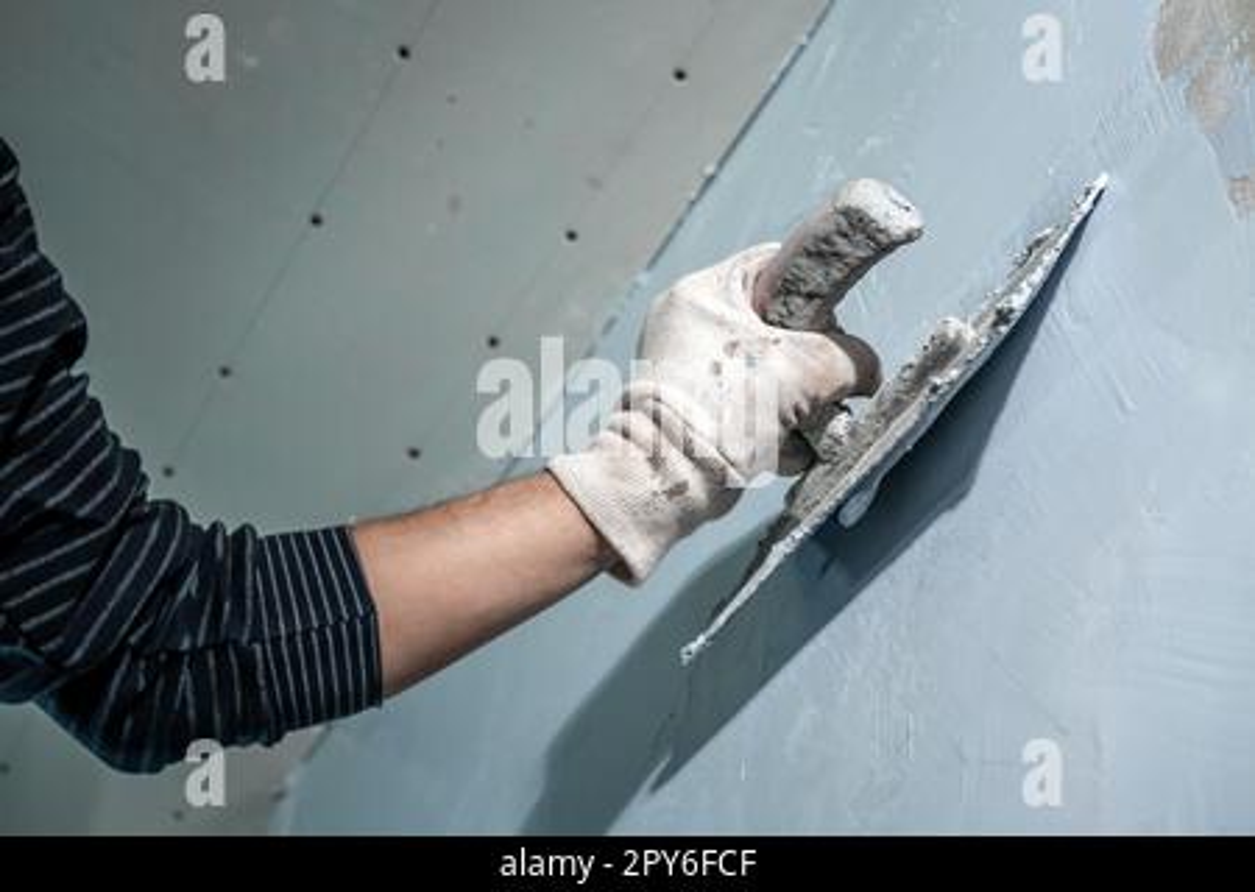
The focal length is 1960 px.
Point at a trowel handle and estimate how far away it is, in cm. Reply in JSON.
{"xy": [835, 255], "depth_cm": 84.1}
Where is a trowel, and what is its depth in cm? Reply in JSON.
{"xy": [910, 388], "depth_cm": 83.9}
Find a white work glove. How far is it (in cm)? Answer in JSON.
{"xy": [706, 413], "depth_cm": 86.2}
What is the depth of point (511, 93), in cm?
116.5
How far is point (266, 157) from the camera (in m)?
1.17
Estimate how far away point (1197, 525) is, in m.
0.74
